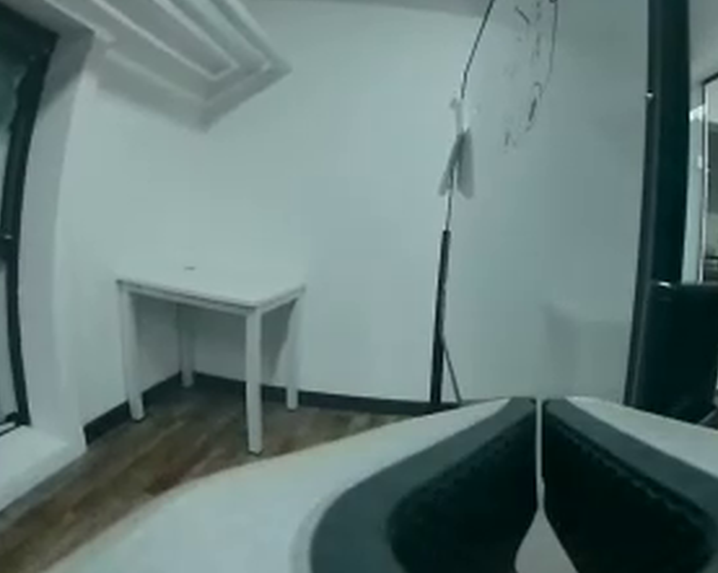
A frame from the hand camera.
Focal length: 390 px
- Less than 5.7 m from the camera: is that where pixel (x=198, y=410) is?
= Yes
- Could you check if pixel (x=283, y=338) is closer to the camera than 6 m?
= Yes
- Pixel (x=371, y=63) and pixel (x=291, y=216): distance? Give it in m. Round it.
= 1.1
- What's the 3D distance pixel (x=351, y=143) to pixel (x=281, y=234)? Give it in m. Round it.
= 0.7
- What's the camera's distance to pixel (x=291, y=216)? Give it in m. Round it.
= 2.5
